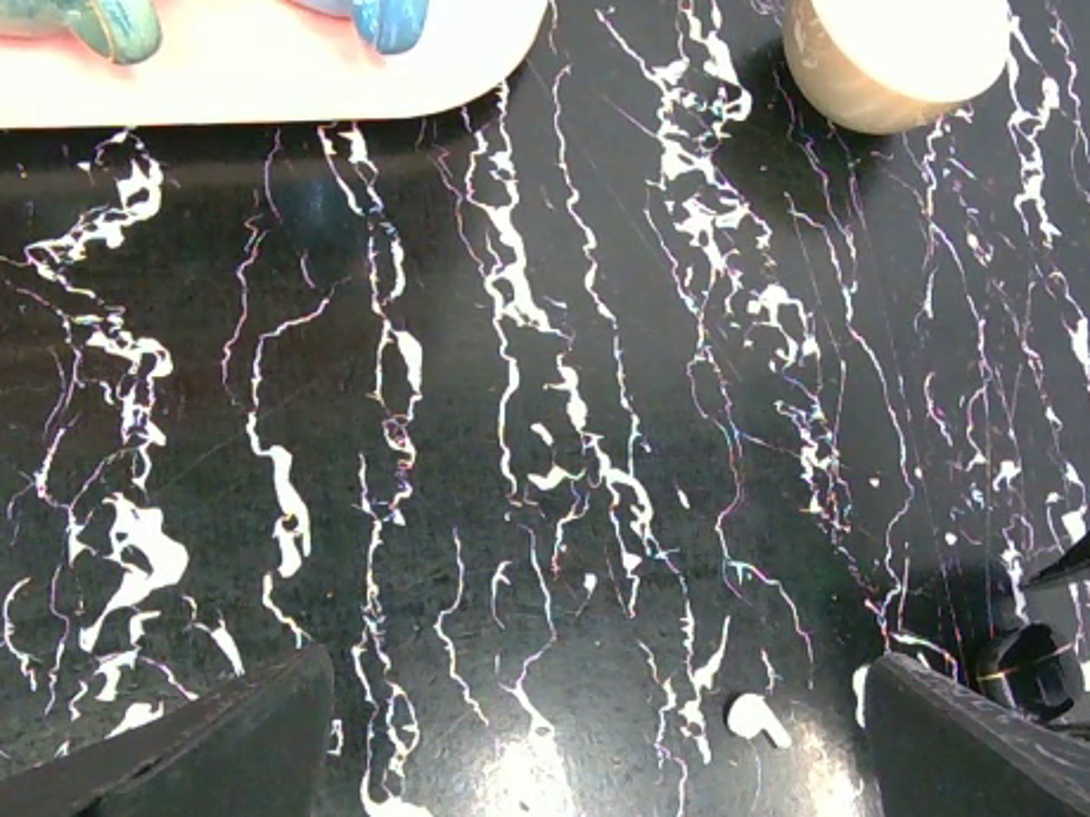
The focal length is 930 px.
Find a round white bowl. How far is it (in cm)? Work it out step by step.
Position in the image: (894, 43)
Edges: (785, 53), (1008, 53)
Apparent size = 1008 - 785 = 223 px
Actual size: about 11.0 cm
Distance from the camera = focal length * actual size / apparent size = 930 * 11.0 / 223 = 45.9 cm
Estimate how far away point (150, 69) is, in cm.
35.2
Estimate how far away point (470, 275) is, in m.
0.41
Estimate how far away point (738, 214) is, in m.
0.46
